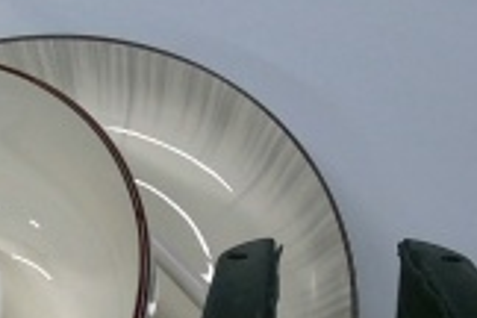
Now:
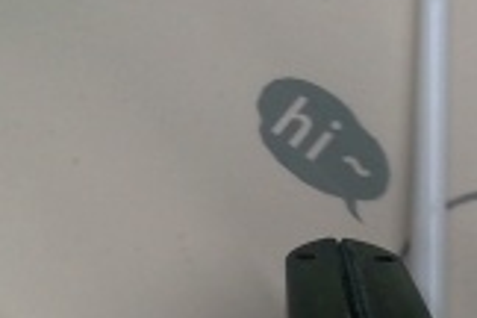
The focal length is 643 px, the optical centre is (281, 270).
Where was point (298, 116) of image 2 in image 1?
out of view
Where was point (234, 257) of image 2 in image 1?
out of view
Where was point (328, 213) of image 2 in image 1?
out of view
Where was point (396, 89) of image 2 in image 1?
out of view
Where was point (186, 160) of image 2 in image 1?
out of view
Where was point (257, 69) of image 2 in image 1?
out of view
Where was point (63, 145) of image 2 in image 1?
out of view
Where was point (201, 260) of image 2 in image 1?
out of view
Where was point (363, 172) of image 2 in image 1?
out of view
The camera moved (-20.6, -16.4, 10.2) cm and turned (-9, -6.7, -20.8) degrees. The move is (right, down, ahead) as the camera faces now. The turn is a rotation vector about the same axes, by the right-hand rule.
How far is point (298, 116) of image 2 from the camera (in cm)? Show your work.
Match in image 1: out of view, so can't triangulate
Depth ≈ 13.1 cm
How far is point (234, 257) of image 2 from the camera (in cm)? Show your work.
Match in image 1: out of view, so can't triangulate
Depth ≈ 12.5 cm
